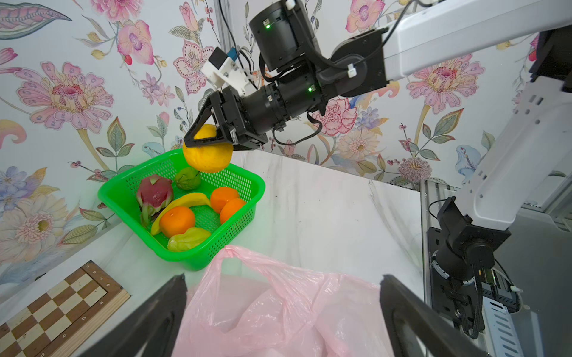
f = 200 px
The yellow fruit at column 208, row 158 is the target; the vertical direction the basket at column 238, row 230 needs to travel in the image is up.
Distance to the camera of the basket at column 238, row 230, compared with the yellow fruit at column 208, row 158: farther.
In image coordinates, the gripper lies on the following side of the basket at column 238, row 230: right.
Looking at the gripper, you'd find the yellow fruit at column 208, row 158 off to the left in this shot.
